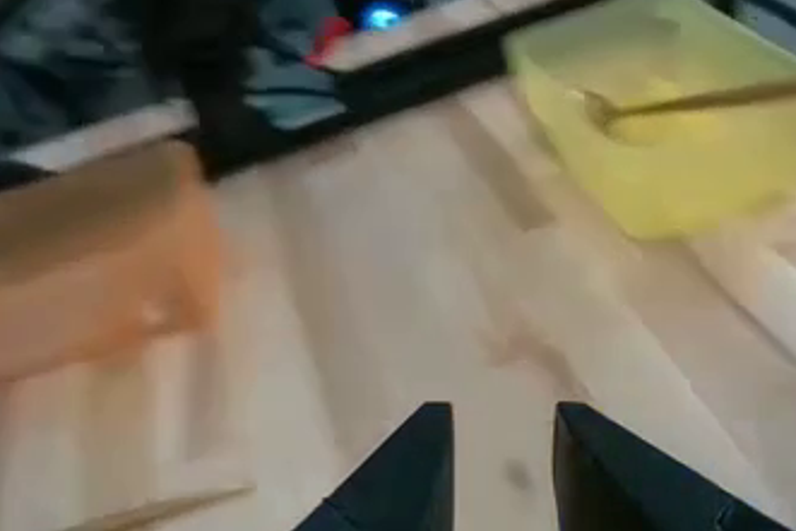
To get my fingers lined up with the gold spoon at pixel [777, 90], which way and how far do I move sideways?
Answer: 6.8 inches right
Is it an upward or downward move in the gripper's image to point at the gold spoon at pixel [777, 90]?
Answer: up
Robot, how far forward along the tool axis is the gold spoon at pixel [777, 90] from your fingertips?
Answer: about 13.7 inches
